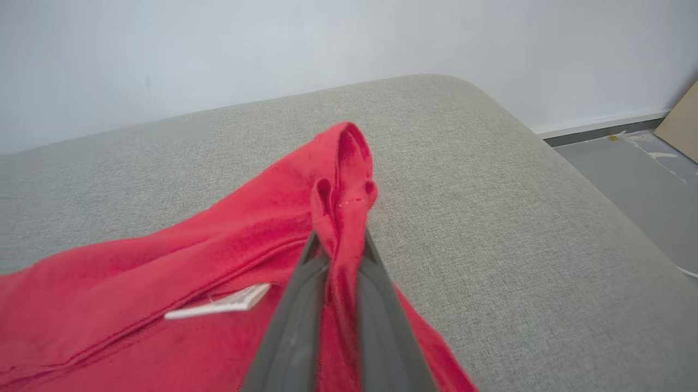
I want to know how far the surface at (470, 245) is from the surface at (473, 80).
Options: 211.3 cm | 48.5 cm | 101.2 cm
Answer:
48.5 cm
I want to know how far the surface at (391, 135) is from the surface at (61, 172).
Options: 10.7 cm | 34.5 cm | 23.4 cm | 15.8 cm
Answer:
34.5 cm
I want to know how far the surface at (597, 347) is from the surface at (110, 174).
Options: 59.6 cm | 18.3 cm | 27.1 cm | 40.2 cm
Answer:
40.2 cm
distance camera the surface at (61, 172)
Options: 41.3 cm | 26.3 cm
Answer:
26.3 cm
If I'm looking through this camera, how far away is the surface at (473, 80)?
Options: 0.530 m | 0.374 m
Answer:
0.530 m
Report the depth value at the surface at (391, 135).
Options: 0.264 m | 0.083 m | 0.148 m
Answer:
0.264 m
